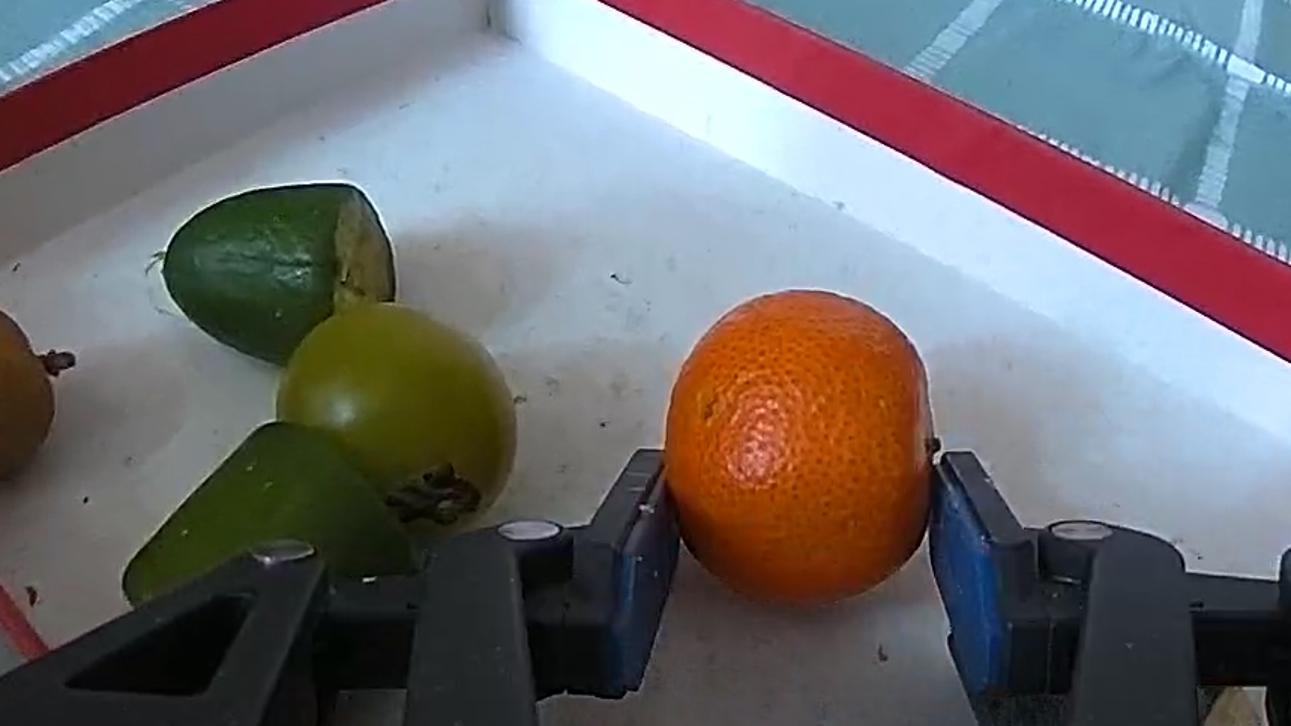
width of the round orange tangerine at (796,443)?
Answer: 33 millimetres.
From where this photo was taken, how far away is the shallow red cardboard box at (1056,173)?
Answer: 226 millimetres.
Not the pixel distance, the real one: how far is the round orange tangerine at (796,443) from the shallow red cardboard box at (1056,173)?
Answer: 118 millimetres.
